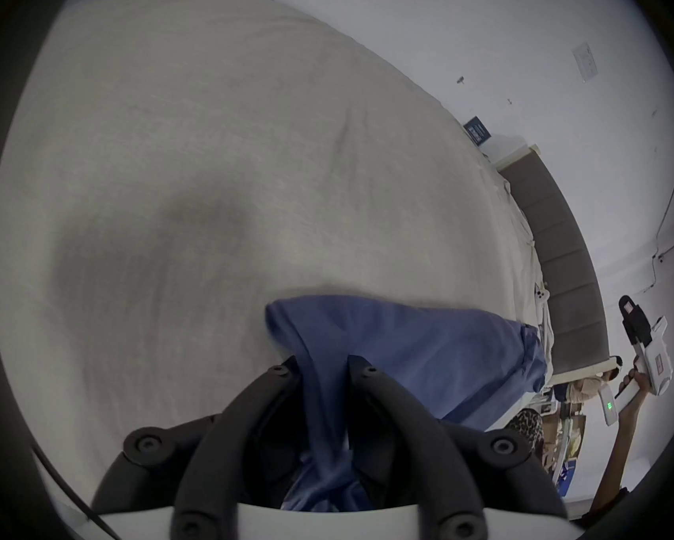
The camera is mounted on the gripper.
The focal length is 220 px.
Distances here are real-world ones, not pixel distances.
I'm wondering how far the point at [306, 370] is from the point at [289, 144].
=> I get 6 inches.
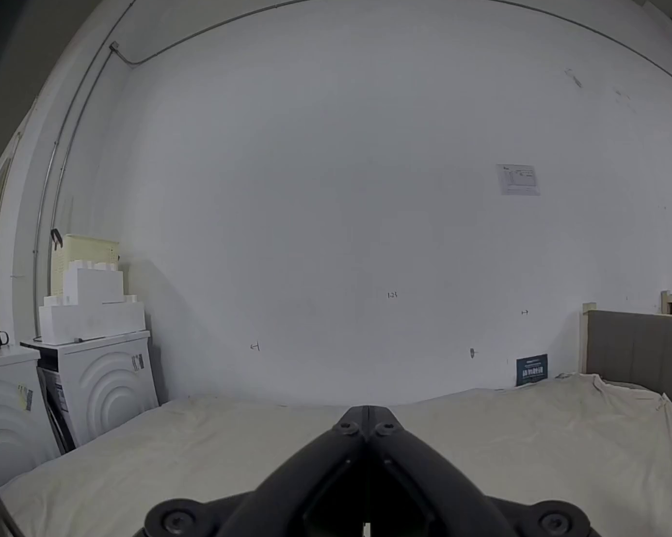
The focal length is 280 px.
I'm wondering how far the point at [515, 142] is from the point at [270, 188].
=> I get 49 inches.
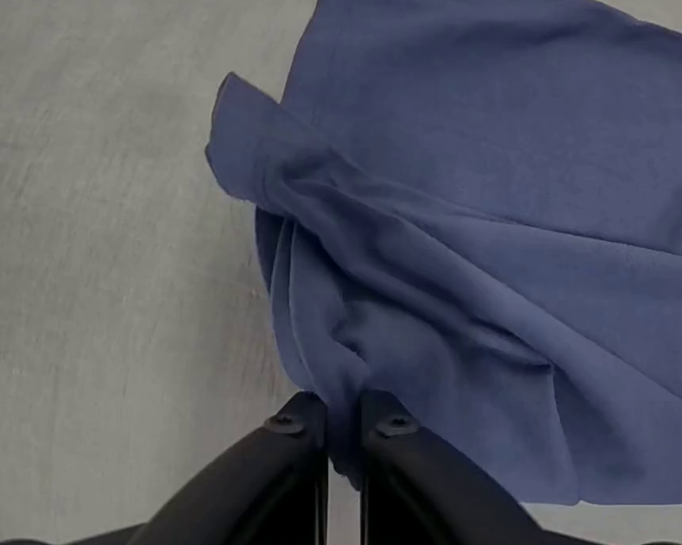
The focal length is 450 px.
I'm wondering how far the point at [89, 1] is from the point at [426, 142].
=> I get 9 inches.
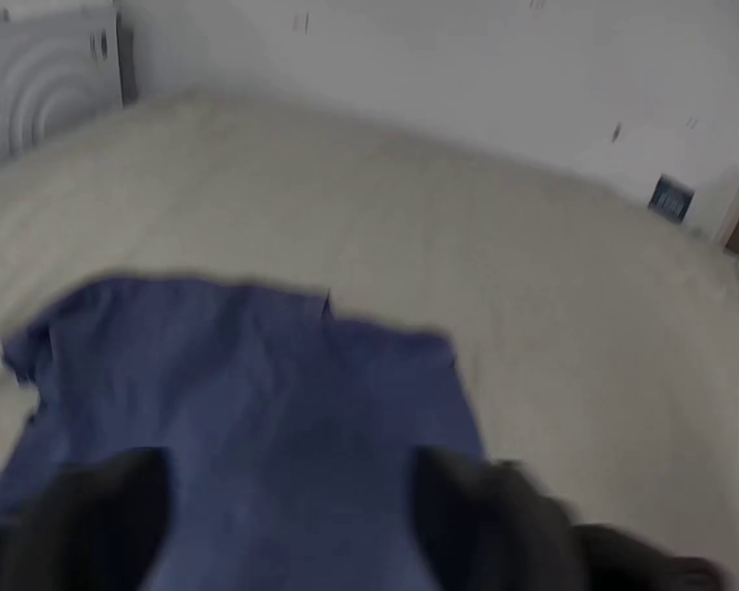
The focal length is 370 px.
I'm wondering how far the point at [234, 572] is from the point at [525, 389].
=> I get 11 inches.
